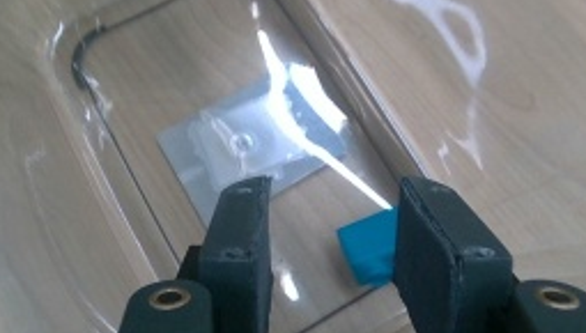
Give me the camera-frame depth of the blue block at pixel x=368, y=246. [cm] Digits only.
19.3

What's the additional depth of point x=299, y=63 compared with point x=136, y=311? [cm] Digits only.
16.9

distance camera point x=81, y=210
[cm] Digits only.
21.6

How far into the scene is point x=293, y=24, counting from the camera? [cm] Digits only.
24.0

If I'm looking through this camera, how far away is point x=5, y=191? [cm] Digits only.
21.8

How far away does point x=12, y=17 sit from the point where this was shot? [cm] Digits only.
24.2

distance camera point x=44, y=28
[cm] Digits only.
24.0

